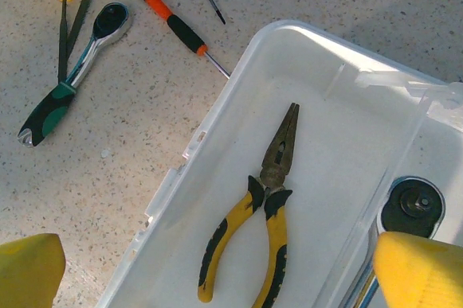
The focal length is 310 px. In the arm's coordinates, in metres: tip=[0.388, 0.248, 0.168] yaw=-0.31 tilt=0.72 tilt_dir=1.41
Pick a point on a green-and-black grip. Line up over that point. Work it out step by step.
Green-and-black grip: pixel (42, 120)
Where the gripper would land: (243, 227)
Gap right in the picture ≈ -0.168 m
Gap up in the picture ≈ 0.090 m
Picture right, in the arm's axes = (cos(yaw), sin(yaw)) = (cos(-0.31), sin(-0.31)) = (0.952, -0.305)
Picture up, in the arm's axes = (-sin(yaw), cos(yaw)) = (0.305, 0.952)
Move = gap right × picture right + gap up × picture up = -0.168 × (0.952, -0.305) + 0.090 × (0.305, 0.952) = (-0.132, 0.137) m
Target = tip + move = (0.388, 0.248) + (-0.132, 0.137) = (0.256, 0.385) m
Distance to move = √((-0.132)² + 0.137²) = 0.190 m
Lined up already (within 0.02 m)? 0.190 ≥ 0.02, so no
